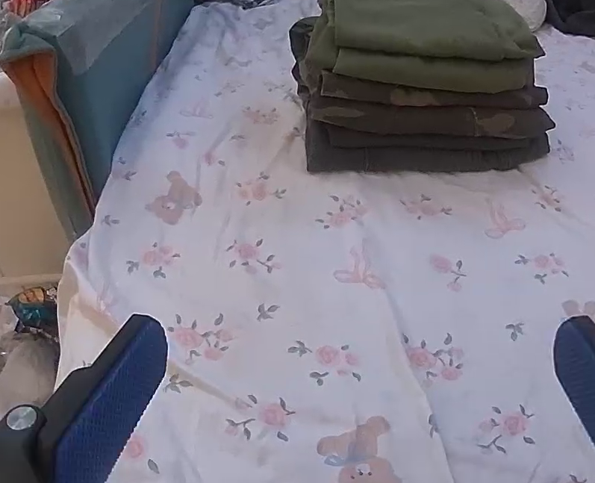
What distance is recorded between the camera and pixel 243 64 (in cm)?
78.6

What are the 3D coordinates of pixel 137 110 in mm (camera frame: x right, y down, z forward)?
(-224, -173, 590)

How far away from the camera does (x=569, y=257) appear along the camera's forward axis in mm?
400

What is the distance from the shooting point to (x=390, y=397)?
0.31 m

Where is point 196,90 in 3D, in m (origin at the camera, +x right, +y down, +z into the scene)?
(-0.157, -0.223, 0.658)

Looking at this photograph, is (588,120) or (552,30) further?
(552,30)

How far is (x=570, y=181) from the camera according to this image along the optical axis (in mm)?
484

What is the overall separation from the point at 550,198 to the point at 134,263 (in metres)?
0.45

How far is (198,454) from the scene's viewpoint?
280 mm

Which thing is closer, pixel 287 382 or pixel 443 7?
pixel 287 382

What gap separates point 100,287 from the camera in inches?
14.88

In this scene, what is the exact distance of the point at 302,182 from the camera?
0.51 m

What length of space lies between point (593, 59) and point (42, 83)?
1065mm

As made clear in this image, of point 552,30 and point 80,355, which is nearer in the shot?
point 80,355

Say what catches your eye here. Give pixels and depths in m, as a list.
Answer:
- teal headboard (95, 67): 0.436 m
- floral bed sheet (357, 306): 0.379 m

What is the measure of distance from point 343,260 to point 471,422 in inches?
7.40

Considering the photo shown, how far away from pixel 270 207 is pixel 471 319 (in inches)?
9.13

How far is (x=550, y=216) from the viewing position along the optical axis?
1.463 ft
